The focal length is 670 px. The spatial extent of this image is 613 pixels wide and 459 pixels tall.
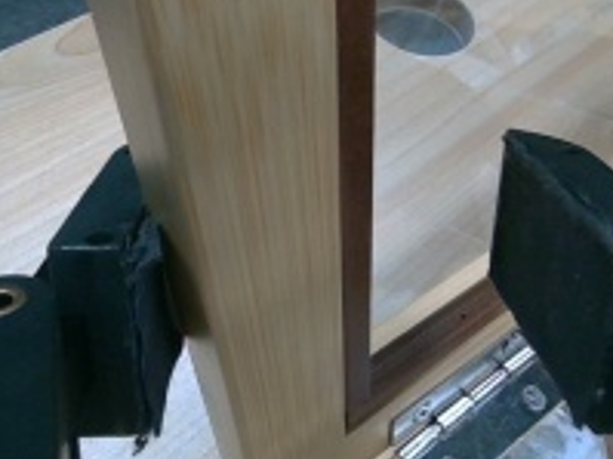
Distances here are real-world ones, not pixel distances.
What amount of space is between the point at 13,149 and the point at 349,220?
19.6 cm

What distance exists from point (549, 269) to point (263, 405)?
0.131 ft

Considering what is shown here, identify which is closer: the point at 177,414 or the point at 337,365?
the point at 337,365

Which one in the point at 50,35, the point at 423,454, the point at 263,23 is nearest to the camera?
the point at 263,23

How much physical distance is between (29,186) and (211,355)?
0.174 metres

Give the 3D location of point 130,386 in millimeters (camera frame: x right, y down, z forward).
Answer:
(-21, 18, 79)

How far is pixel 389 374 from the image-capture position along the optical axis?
104 millimetres

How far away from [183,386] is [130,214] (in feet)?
0.435

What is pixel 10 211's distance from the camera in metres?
0.225

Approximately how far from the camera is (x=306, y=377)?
0.090 m

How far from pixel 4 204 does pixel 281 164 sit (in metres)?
0.186

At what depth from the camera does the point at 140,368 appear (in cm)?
7.9

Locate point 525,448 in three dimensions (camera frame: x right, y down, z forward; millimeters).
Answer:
(43, 43, 133)

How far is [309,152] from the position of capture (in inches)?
2.77

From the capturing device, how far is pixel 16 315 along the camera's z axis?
0.070 m

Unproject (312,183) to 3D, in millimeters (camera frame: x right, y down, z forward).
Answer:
(1, -5, 73)

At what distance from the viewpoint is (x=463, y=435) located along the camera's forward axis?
5.07 inches

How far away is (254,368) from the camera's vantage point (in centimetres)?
8.3

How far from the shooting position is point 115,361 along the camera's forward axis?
7.8 centimetres

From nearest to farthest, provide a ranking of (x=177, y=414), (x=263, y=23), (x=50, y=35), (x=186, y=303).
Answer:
(x=263, y=23)
(x=186, y=303)
(x=177, y=414)
(x=50, y=35)

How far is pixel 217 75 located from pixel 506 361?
0.097 metres

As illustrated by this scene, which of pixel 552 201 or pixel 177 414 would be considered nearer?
pixel 552 201

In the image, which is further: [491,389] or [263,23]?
[491,389]
